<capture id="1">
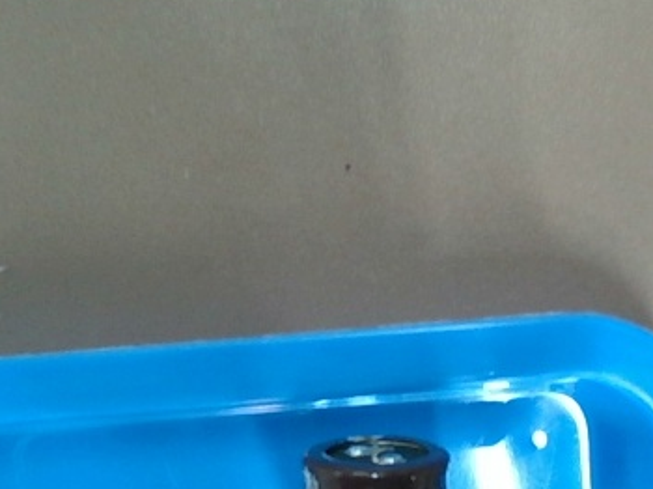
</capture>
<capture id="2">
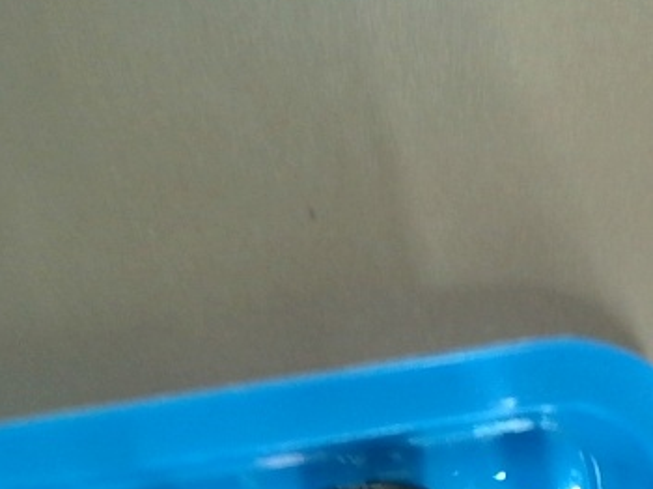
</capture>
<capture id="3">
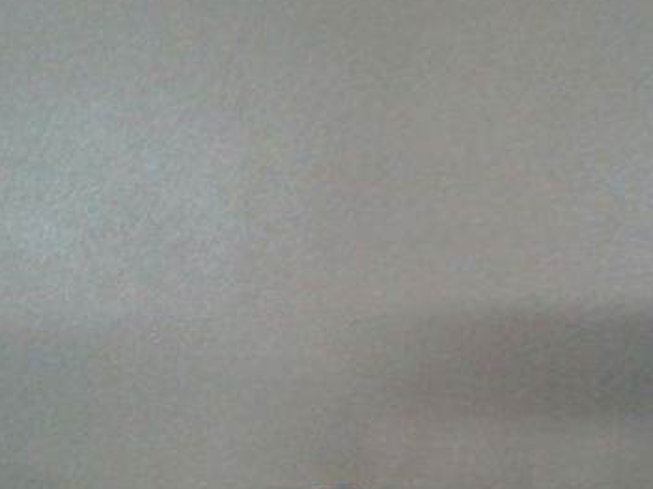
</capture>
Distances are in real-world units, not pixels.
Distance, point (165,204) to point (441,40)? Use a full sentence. The straight-line distance between point (165,204) and point (441,40) is 8.9 cm.
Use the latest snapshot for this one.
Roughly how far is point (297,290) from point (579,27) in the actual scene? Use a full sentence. The direct distance between point (297,290) and point (579,27) works out to 10.7 cm.
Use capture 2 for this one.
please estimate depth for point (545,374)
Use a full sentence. The camera is separated from point (545,374) by 13.9 cm.
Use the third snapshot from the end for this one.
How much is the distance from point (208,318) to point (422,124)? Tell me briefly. Straight-line distance, point (208,318) to point (422,124): 7.2 cm.
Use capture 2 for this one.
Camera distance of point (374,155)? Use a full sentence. Looking through the camera, point (374,155) is about 17.8 cm away.
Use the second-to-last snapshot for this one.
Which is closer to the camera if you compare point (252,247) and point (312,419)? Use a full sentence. Of point (252,247) and point (312,419), the one in front from the camera's view is point (312,419).
